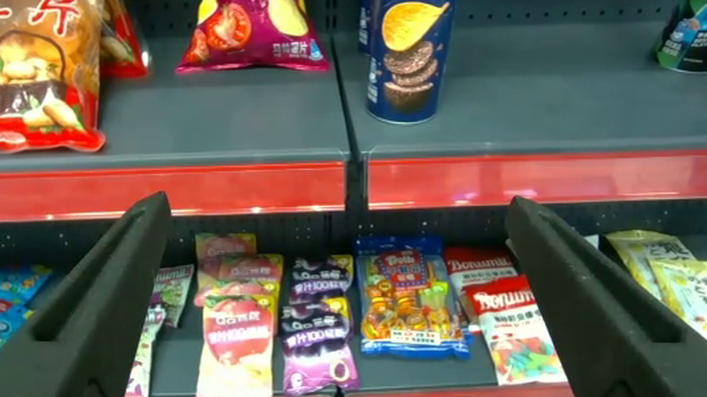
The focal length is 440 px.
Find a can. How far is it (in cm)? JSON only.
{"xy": [413, 4], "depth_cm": 32.8}
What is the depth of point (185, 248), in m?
0.800
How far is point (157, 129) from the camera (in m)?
0.385
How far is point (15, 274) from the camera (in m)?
0.821
